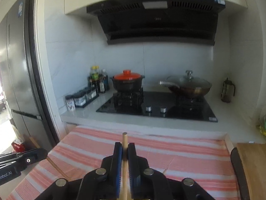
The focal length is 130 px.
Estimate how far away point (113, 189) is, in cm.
6.7
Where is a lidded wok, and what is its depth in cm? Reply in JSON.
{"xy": [188, 87], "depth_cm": 64.9}
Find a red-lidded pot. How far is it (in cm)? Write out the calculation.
Location: (126, 82)
Endpoints: (112, 80), (141, 80)
Size in pixels = 141 - 112 = 29 px
Real size: about 20.0 cm
Depth = focal length * real size / size in pixels = 130 * 20.0 / 29 = 89.7 cm
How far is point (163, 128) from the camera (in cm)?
61.1
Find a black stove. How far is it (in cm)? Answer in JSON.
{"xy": [157, 107], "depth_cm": 81.3}
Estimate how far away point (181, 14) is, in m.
0.625
